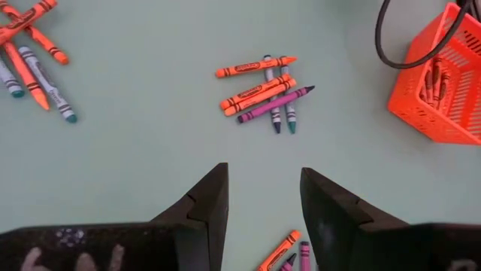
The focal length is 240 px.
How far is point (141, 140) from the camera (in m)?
0.240
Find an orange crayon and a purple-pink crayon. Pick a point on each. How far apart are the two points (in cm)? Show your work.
Orange crayon: at (271, 92), depth ≈ 26.7 cm
Purple-pink crayon: at (294, 95), depth ≈ 26.9 cm
Gap in the image plane ≈ 2.6 cm
Depth gap = 26.9 - 26.7 = 0.2 cm
Total distance = √(gap in the image plane² + depth gap²) = √(2.6² + 0.2²) = 2.6 cm
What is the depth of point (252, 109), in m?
0.264
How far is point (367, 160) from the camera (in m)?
0.299
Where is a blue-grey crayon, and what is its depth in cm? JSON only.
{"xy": [269, 71], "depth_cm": 27.8}
